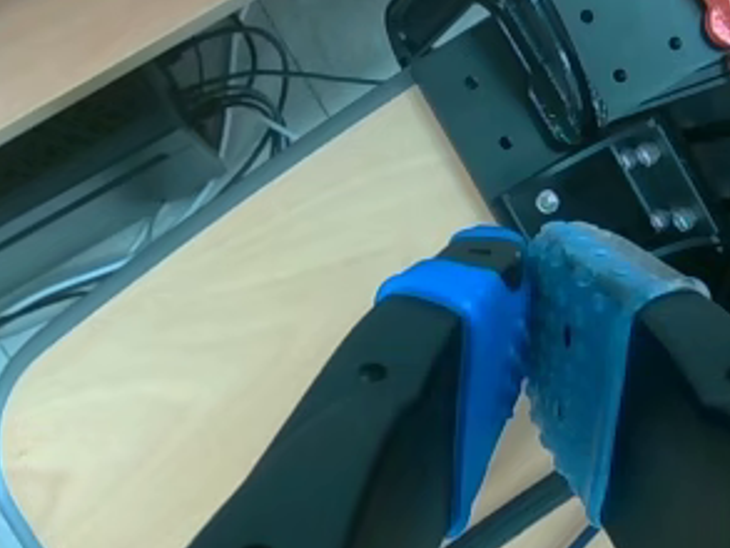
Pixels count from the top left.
3D dist the spot at (706,173) to the spot at (693,481): 29.0 cm
farther-by the spot at (178,31) vs the spot at (693,481): 34.1 cm
depth to the spot at (706,173): 36.0 cm
camera range to the spot at (168,377): 42.5 cm
the spot at (150,305)/the spot at (247,519) closer to camera: The spot at (247,519)
real distance the spot at (185,332) to the spot at (150,305): 1.9 cm
